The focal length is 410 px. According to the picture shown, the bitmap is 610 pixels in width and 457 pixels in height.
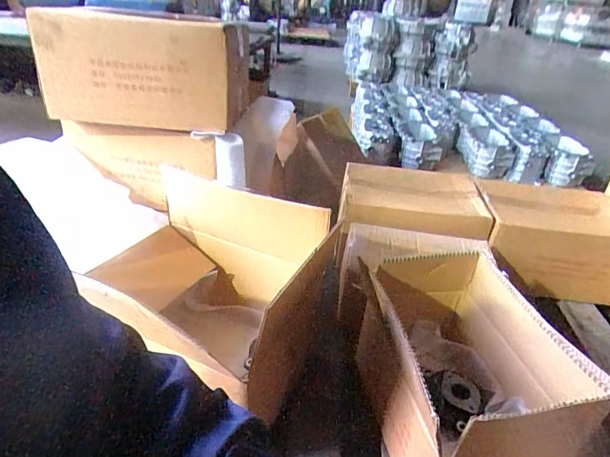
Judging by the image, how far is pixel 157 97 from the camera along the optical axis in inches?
29.17

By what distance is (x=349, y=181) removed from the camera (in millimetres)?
1076

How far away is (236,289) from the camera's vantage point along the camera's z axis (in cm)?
88.2

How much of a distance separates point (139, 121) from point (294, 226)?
1.148ft

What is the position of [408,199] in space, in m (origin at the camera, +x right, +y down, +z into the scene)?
(0.265, -0.073, 1.049)

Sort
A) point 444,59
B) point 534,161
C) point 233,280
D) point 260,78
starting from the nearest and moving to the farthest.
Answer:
point 233,280 → point 534,161 → point 260,78 → point 444,59

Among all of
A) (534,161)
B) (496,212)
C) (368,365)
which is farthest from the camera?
(534,161)

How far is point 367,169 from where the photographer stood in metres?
1.124

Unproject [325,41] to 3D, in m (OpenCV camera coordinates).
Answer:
(0.118, -1.087, 2.389)

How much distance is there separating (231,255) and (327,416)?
14.11 inches

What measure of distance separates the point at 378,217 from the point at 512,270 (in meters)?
0.380

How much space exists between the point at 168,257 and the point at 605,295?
105.2 cm

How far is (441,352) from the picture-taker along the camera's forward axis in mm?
820

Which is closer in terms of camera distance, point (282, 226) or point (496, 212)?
point (282, 226)

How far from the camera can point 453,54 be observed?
2.535 metres

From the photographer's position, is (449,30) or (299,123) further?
(449,30)

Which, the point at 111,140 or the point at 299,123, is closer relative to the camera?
the point at 111,140

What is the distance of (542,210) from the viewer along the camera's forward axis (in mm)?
1046

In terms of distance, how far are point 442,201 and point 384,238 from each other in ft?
0.799

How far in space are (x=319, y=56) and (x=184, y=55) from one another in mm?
1992

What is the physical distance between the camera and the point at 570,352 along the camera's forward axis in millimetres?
539

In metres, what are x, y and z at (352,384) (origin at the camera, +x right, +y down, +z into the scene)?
(0.084, 0.277, 0.729)

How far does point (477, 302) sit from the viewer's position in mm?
757
